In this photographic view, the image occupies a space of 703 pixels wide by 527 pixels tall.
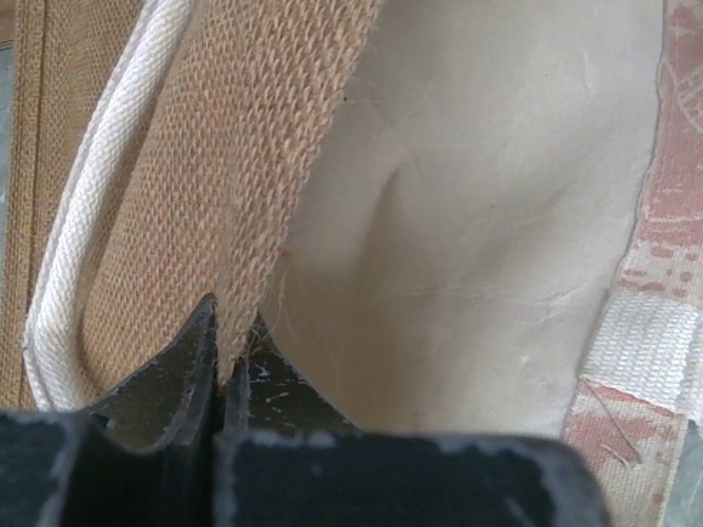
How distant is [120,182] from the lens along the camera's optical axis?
15.5 centimetres

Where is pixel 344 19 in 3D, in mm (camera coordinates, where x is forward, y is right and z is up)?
(117, -1, 47)

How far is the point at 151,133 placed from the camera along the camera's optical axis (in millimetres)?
150

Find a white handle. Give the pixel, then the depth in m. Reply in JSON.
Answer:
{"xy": [72, 239], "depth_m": 0.154}

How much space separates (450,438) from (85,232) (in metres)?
0.14

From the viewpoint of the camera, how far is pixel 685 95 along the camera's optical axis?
0.24 metres

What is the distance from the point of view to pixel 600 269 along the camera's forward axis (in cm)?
23.7

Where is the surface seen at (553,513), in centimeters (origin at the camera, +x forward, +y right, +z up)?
(3.4, 1.0, -1.3)

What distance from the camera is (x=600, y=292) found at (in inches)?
9.16

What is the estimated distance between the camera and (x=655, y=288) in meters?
0.23

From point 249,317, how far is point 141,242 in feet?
0.17

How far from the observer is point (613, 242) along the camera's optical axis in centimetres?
23.8

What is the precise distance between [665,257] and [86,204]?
0.629 feet

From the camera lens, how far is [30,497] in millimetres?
30

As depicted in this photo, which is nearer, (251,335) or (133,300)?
(251,335)

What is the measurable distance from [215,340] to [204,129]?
52 millimetres

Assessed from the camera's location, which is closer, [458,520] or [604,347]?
[458,520]

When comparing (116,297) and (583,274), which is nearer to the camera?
(116,297)
